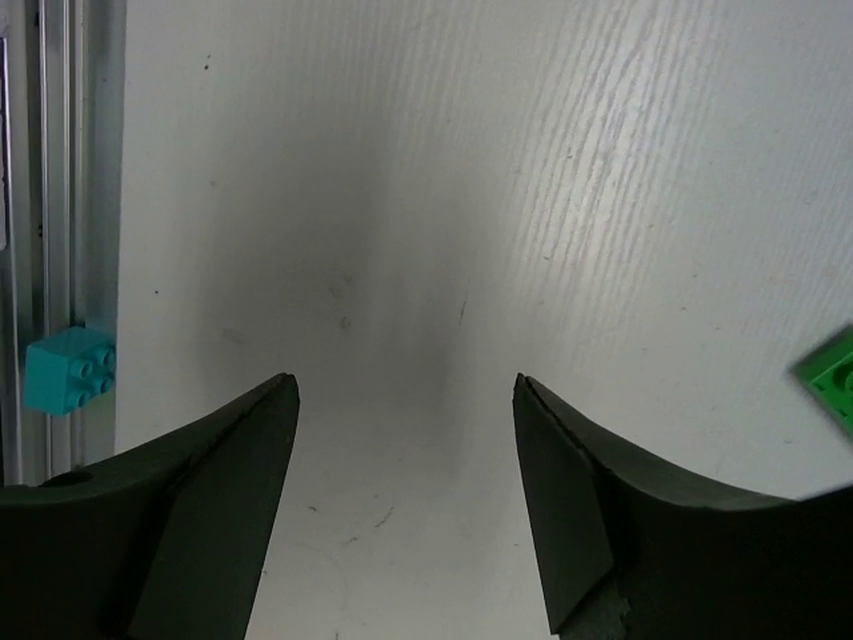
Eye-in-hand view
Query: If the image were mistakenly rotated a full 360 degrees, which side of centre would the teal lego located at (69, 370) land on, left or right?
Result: left
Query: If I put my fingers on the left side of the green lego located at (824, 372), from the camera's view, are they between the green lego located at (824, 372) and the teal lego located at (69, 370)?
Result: yes
